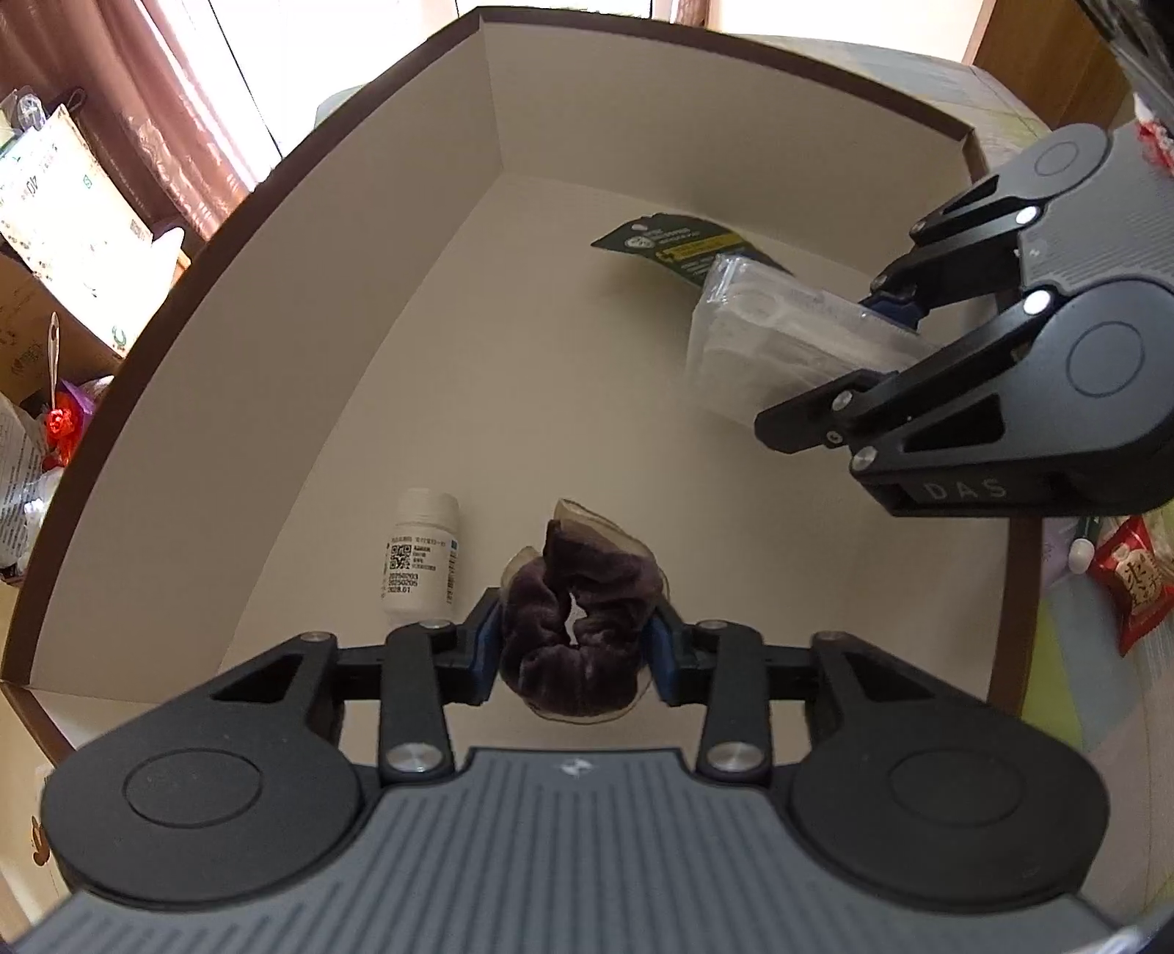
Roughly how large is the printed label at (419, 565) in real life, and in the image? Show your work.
Physical size ≈ 2.7 cm
Edge pixels: (416, 606), (423, 532)
Apparent size = √((423 − 416)² + (606 − 532)²) = 74 px
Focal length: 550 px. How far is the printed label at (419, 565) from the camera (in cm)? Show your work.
Distance from the camera = focal length × physical size ÷ apparent size = 550 × 2.7 ÷ 74 = 20.1 cm
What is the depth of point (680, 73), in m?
0.206
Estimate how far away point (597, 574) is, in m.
0.130
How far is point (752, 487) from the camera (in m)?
0.220
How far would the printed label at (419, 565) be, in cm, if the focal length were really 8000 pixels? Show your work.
Distance from the camera = focal length × physical size ÷ apparent size = 8000 × 2.7 ÷ 74 = 291.9 cm
